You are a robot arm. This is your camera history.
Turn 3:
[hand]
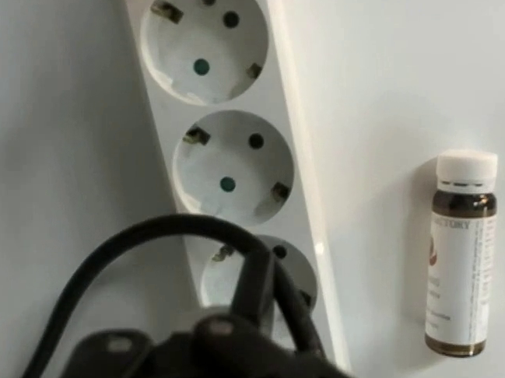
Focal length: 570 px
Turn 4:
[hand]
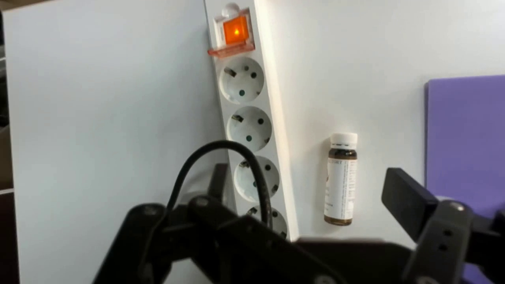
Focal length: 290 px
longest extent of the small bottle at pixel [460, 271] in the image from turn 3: 8 cm
